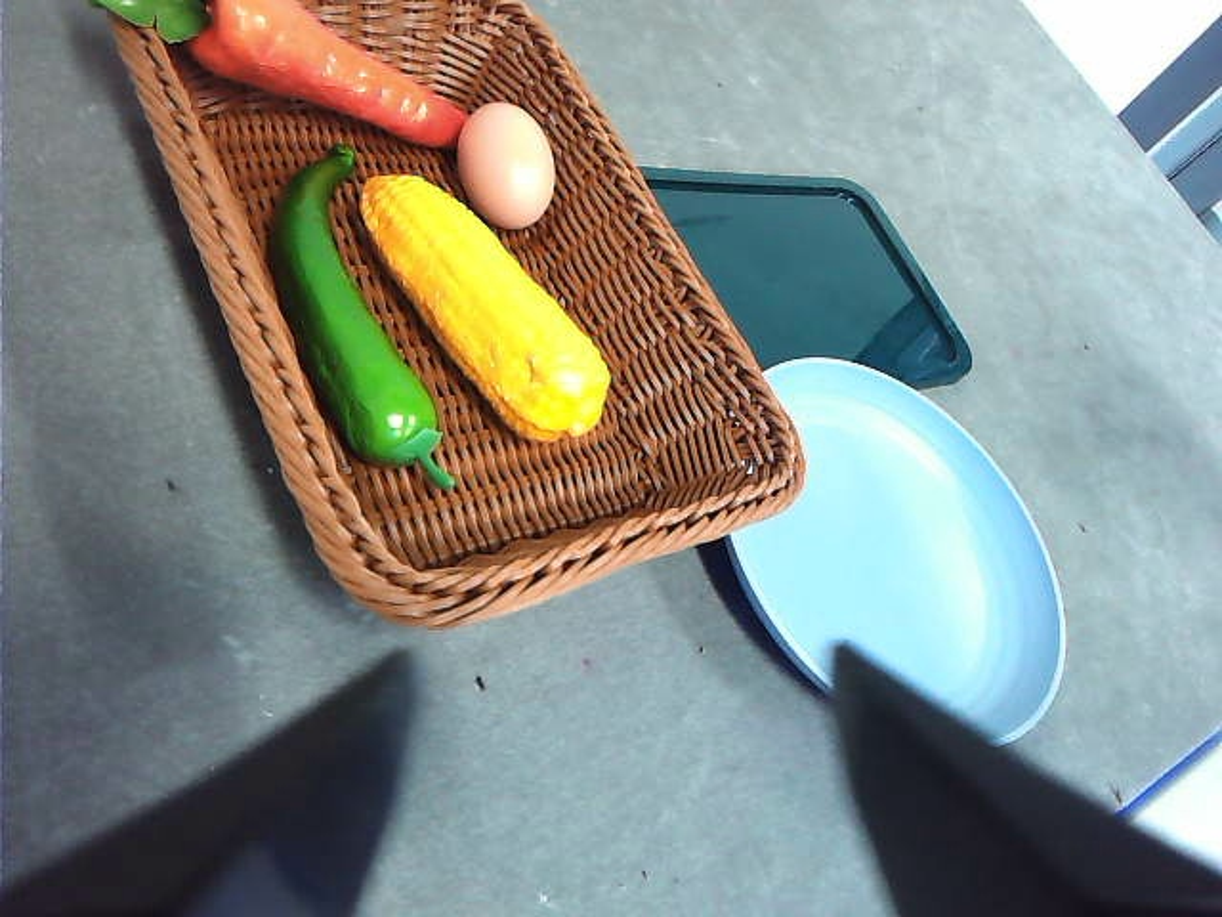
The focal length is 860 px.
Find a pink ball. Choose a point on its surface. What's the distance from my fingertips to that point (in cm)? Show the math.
Where the fingertips would meet: pixel (632, 668), depth ≈ 12.3 cm
Pink ball: pixel (506, 161), depth ≈ 38.4 cm
Ahead = object depth − fingertip depth = 38.4 − 12.3 = 26.1 cm
Right of the fingertips ≈ -5.3 cm
Down from the fingertips ≈ -16.2 cm
Distance = √(ahead² + right² + down²) = √(26.1² + (-5.3)² + (-16.2)²) = 31.2 cm
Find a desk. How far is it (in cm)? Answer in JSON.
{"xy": [575, 767], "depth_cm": 30.8}
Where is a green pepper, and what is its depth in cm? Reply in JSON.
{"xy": [348, 342], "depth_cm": 30.4}
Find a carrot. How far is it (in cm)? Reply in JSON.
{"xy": [327, 58], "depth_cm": 35.1}
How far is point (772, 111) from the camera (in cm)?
62.0
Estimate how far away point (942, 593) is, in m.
0.438
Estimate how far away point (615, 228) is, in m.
0.395
